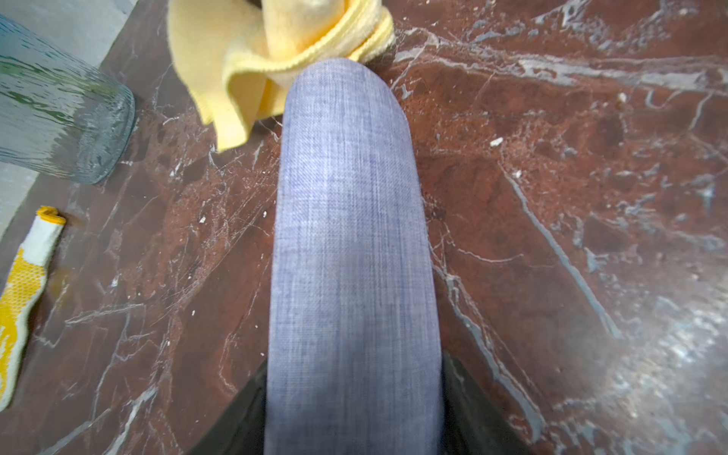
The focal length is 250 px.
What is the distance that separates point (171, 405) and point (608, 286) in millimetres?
247

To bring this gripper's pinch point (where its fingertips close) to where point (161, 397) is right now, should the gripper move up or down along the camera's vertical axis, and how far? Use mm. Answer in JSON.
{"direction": "down", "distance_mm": 60}

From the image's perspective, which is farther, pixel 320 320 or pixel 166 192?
pixel 166 192

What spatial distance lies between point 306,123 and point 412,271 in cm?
6.4

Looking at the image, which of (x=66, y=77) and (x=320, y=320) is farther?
(x=66, y=77)

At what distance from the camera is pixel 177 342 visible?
18.2 cm

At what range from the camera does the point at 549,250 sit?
99mm

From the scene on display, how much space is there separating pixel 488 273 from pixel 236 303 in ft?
0.49

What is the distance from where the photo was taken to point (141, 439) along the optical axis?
17.6cm

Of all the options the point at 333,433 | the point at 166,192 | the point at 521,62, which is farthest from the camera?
the point at 166,192

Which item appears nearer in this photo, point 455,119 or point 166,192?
point 455,119

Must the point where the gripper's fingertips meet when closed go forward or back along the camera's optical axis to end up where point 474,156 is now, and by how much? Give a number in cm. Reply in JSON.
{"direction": "forward", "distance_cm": 2.4}

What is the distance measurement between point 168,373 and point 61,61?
12.50 inches

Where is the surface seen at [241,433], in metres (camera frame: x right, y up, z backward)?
(-0.031, -0.050, -0.065)

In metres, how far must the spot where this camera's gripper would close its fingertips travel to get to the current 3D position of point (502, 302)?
0.06

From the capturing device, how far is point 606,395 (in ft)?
0.27

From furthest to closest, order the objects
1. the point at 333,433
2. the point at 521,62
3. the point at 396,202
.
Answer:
1. the point at 521,62
2. the point at 396,202
3. the point at 333,433

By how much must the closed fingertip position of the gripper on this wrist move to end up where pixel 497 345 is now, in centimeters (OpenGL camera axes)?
(5.2, 0.7, -0.4)

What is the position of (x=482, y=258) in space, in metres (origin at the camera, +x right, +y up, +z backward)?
(0.051, -0.013, -0.109)

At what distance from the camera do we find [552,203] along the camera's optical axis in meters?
0.10

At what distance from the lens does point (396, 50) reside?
0.15 meters

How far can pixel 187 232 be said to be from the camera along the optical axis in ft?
0.67

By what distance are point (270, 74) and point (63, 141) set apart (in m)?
0.31

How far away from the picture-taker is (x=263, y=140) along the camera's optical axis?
0.19 m

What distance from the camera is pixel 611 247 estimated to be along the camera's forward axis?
91 millimetres

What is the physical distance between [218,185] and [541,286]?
0.21m

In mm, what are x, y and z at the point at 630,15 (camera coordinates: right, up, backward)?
(110, 81, -104)
